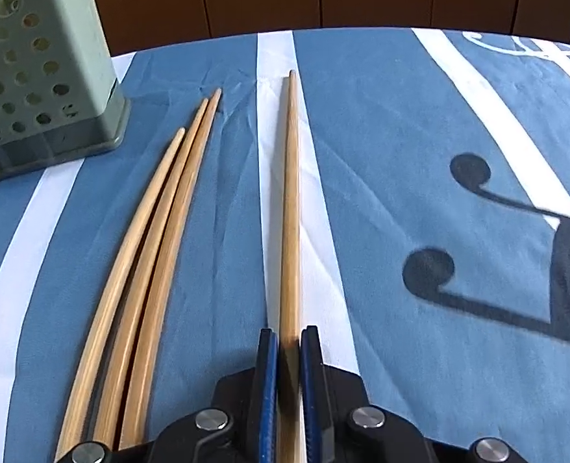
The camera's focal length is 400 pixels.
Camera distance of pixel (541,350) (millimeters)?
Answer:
121 millimeters
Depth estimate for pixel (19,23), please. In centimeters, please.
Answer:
14.3 centimeters
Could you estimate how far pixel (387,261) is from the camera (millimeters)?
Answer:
153 millimeters
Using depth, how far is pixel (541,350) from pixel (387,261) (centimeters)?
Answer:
7.0 centimeters
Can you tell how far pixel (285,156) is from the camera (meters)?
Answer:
0.197 meters
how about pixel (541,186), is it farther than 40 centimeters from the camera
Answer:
no
